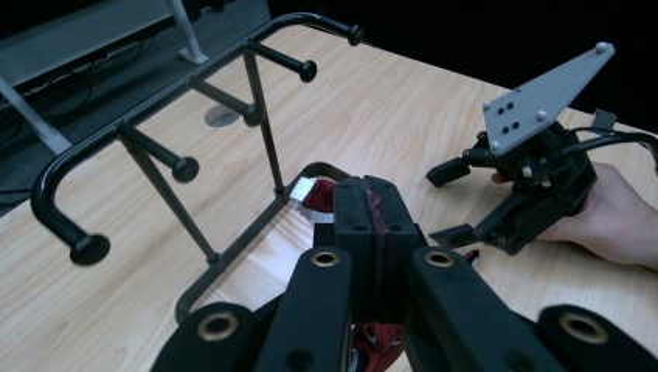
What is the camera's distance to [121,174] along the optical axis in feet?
1.32

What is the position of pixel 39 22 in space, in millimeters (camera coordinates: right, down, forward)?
(-1027, -582, 1191)

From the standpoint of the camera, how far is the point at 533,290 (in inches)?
11.35

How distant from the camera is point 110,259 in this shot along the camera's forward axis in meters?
0.33

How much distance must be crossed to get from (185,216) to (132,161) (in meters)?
0.23

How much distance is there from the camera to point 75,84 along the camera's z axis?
164.8 cm

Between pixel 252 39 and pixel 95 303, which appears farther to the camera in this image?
pixel 95 303

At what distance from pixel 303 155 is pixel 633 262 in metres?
0.32

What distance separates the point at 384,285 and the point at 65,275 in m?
0.36

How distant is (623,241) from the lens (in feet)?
0.86

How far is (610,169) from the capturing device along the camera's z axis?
274 millimetres

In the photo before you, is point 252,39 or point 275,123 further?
point 275,123

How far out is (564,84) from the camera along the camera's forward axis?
217mm

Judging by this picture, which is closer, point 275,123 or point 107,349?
point 107,349

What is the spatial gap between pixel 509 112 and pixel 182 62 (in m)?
1.81

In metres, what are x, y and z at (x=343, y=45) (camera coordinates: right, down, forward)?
(0.027, -0.230, 0.550)

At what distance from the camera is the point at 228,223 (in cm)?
34.9

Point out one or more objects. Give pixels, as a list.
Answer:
- cloth (317, 196)
